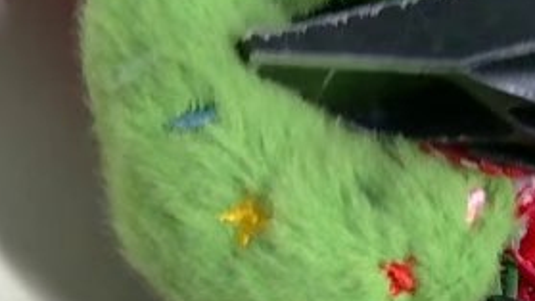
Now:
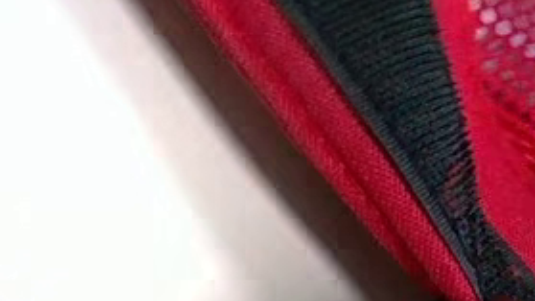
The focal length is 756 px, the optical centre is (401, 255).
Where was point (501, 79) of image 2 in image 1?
hidden
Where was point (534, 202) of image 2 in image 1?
hidden
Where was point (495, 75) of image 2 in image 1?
hidden
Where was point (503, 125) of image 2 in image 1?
hidden
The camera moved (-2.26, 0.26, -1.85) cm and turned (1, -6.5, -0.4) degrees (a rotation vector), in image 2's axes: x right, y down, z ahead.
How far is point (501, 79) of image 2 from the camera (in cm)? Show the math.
Match in image 1: hidden, so can't triangulate
Depth ~ 12.9 cm
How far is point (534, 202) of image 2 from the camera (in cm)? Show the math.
Match in image 1: hidden, so can't triangulate
Depth ~ 11.9 cm
